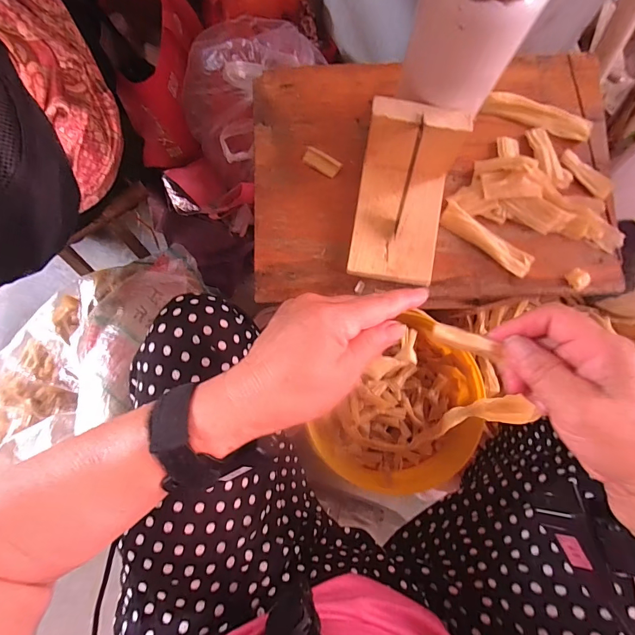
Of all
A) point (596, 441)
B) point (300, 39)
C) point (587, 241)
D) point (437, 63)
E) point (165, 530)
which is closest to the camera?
point (596, 441)

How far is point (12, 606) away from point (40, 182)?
36.2 cm

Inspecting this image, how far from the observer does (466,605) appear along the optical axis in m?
0.337

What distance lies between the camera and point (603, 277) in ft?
1.100

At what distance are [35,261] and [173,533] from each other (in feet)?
1.060

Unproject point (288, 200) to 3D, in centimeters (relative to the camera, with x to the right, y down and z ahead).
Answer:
(-2.8, -11.3, 35.5)

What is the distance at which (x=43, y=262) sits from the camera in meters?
0.418

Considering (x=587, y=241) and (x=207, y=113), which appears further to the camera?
(x=207, y=113)

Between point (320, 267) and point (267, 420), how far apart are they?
171 mm

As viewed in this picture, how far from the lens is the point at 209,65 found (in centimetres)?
49.2

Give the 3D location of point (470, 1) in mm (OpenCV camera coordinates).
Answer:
(85, -176, 204)

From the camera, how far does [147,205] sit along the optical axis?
0.798 meters

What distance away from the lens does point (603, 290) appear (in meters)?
0.337

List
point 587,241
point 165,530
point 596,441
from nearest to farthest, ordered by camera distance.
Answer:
point 596,441
point 165,530
point 587,241

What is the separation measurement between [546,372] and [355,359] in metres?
0.114

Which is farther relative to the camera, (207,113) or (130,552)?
(207,113)

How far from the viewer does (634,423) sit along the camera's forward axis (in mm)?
192

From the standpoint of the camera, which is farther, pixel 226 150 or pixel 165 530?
pixel 226 150

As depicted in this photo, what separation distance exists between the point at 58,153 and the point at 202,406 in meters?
0.350

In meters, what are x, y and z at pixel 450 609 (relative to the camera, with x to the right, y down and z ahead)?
(0.125, 0.274, 0.344)

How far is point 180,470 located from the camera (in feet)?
0.730

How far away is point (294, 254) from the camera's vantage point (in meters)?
0.351

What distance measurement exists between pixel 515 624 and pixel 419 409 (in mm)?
271
